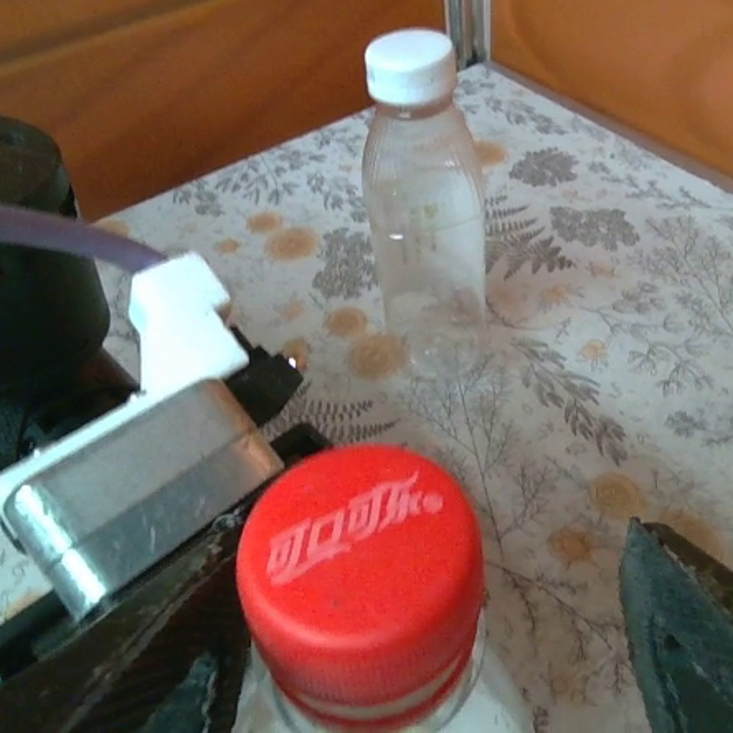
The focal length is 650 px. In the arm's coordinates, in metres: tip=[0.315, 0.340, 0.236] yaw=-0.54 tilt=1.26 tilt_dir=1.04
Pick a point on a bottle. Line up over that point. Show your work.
Bottle: pixel (359, 560)
Going straight down, the gripper lands at: (438, 557)
Offset right in the image ~ -0.008 m
Offset up in the image ~ -0.010 m
Image right, in the arm's axes = (cos(yaw), sin(yaw)) = (cos(-0.54), sin(-0.54)) = (0.858, -0.514)
Image up, in the arm's axes = (-sin(yaw), cos(yaw)) = (0.514, 0.858)
Move = offset right * image right + offset up * image up = -0.008 * (0.858, -0.514) + (-0.010) * (0.514, 0.858) = (-0.012, -0.004) m
New position = tip + move = (0.315, 0.340) + (-0.012, -0.004) = (0.303, 0.336) m
Distance to move = sqrt((-0.012)**2 + (-0.004)**2) = 0.013 m
Lined up before the move (within 0.02 m)? 0.013 < 0.02, so yes
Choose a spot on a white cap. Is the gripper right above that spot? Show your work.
White cap: pixel (410, 63)
Going straight down, the gripper lands at: (438, 557)
Offset right in the image ~ -0.008 m
Offset up in the image ~ 0.232 m
Image right, in the arm's axes = (cos(yaw), sin(yaw)) = (cos(-0.54), sin(-0.54)) = (0.858, -0.514)
Image up, in the arm's axes = (-sin(yaw), cos(yaw)) = (0.514, 0.858)
Move = offset right * image right + offset up * image up = -0.008 * (0.858, -0.514) + 0.232 * (0.514, 0.858) = (0.112, 0.203) m
New position = tip + move = (0.315, 0.340) + (0.112, 0.203) = (0.427, 0.543) m
Distance to move = sqrt(0.112**2 + 0.203**2) = 0.232 m
Lined up (within 0.02 m)? 0.232 >= 0.02, so no
